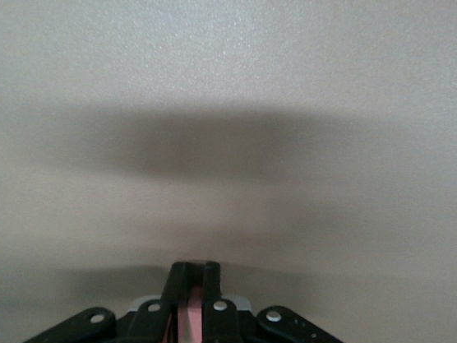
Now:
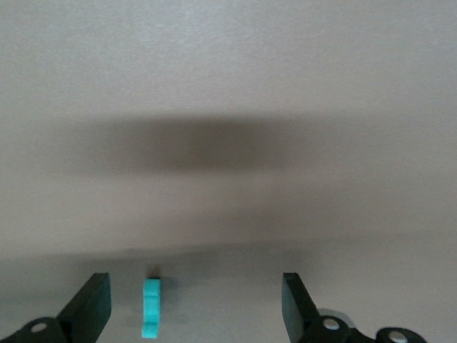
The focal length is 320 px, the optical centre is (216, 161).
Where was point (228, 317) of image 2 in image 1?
out of view
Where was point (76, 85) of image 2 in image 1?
[34, 252]
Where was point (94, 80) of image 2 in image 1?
[52, 250]
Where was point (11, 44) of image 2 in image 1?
out of view
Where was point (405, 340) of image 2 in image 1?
on the gripper
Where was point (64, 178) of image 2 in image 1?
[7, 331]
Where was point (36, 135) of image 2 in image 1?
out of view
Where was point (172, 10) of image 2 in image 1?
[140, 203]
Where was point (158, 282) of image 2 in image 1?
out of view
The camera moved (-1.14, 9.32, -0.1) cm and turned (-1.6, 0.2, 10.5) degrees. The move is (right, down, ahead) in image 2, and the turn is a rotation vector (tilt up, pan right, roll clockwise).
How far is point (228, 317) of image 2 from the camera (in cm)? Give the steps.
Same point in image 1: out of view, so can't triangulate
Estimated depth ≈ 19.6 cm
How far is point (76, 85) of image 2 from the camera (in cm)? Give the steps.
Same point in image 1: (34, 252)
Lens distortion: small
With the camera's turn undone = (34, 252) rotated by (1.6, -0.2, -10.5) degrees = (53, 274)
Shift in y = 274 − 85 = 189 px
Pixels from centre = 274 − 161 = 113 px
Depth = (focal length × move down − pixels from centre × move ahead) ÷ shift = (320 × 9.32 − 113 × (-0.1)) ÷ 189 = (2982.4 − (-11.3)) ÷ 189 = 2993.7 ÷ 189 = 15.8 cm
